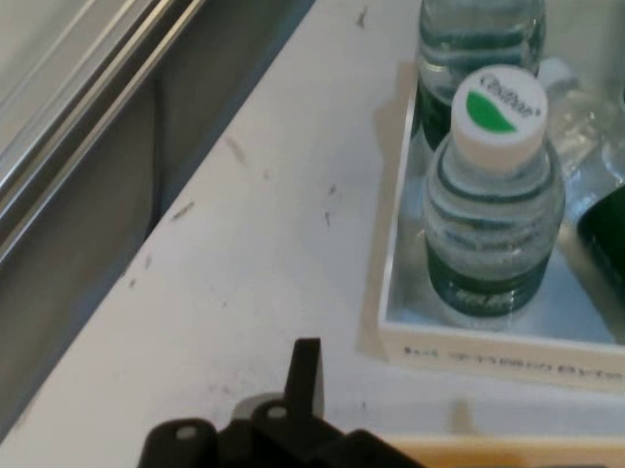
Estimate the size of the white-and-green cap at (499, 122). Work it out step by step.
Real size ≈ 3.6 cm
Endpoints: (499, 66), (499, 172)
Size in pixels = 172 - 66 = 106 px
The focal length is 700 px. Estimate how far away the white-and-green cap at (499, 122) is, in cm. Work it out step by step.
Distance from the camera = focal length * real size / size in pixels = 700 * 3.6 / 106 = 23.8 cm
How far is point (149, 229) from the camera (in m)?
0.829
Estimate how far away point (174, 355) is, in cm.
42.3
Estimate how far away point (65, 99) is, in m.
0.526
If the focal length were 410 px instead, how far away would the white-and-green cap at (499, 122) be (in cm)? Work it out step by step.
Distance from the camera = focal length * real size / size in pixels = 410 * 3.6 / 106 = 13.9 cm
